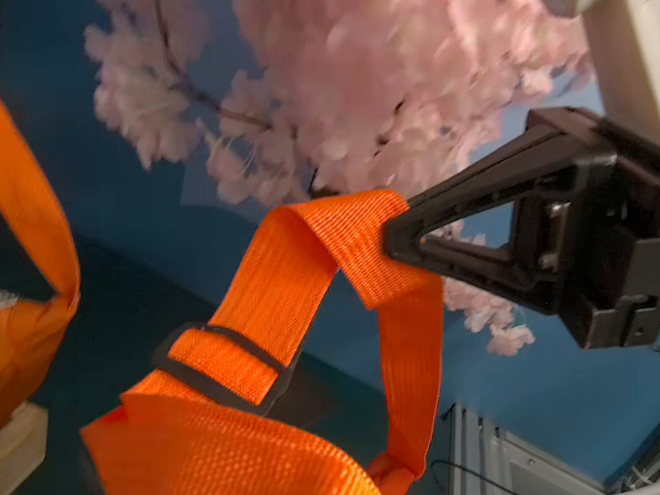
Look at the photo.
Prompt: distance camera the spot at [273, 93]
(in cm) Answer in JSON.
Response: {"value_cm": 40.0}

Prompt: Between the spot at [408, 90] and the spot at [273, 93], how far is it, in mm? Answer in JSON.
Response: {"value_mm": 124}

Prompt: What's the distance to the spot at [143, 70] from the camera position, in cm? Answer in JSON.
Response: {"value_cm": 41.8}

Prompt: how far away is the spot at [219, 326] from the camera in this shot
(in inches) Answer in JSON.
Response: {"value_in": 8.5}

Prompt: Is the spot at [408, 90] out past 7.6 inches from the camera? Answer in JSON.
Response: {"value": true}

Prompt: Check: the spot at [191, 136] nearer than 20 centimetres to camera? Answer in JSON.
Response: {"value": false}

